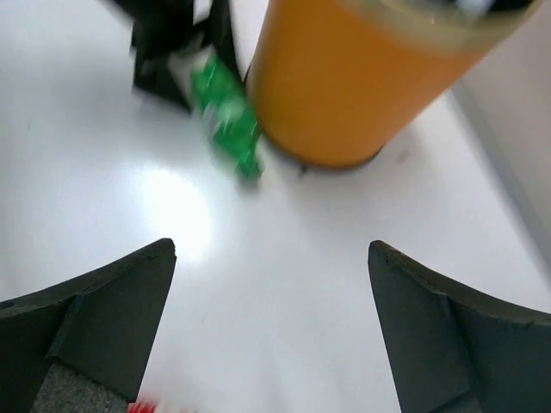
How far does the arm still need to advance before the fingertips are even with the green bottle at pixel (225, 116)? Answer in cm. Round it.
26 cm along the approach axis.
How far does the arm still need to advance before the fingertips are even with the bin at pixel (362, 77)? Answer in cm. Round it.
20 cm along the approach axis.
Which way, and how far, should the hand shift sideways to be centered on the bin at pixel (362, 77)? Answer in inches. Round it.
About 3 in to the right.
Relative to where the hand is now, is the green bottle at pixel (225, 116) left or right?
Left, I think.
